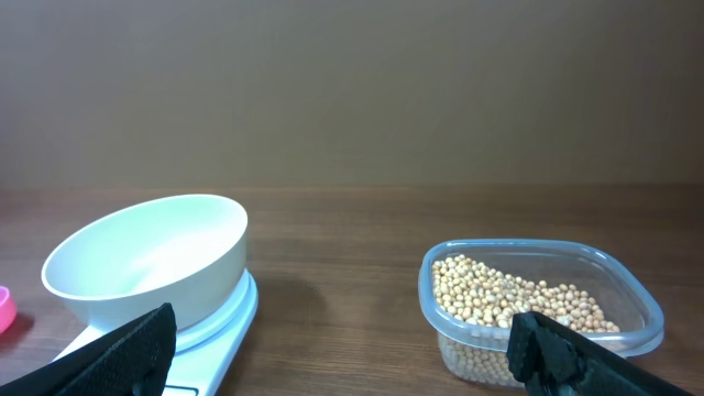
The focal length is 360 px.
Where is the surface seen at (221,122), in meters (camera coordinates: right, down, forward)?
(-0.224, -0.132, 0.629)

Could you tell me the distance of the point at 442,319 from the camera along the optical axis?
0.25 m

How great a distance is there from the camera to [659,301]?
343 mm

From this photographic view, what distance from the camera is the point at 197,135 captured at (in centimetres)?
64.7

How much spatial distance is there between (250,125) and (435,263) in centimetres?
43.7

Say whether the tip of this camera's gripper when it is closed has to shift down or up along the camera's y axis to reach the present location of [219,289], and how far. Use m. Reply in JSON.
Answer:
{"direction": "down", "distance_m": 0.043}

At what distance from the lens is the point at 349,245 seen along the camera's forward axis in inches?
18.63

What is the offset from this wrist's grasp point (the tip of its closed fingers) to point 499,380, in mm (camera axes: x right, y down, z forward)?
(114, 102, 171)

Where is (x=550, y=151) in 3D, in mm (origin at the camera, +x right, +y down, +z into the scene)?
(324, -74, 567)

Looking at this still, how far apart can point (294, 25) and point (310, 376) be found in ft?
1.57

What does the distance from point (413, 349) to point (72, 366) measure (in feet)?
0.96

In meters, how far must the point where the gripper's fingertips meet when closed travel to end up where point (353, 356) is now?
0.24

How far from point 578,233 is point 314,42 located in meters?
0.46

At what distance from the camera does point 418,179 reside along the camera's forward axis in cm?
62.4

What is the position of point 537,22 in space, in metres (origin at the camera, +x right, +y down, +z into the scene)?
(0.263, -0.243, 0.491)

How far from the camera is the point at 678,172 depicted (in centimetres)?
55.1

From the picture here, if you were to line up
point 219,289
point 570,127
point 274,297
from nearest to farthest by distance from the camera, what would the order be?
point 219,289 → point 274,297 → point 570,127

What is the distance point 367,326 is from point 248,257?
196mm

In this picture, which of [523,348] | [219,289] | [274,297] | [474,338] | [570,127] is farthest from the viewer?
[570,127]

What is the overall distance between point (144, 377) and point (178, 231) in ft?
1.13

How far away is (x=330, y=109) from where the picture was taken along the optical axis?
1.932ft

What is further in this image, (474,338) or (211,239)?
(211,239)

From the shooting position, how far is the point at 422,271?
0.987 ft

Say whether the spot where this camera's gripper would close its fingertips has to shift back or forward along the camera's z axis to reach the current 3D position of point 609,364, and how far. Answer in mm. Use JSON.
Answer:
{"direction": "back", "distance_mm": 30}

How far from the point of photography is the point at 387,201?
0.58 m

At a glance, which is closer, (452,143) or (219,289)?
(219,289)

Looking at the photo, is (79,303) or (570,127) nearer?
(79,303)
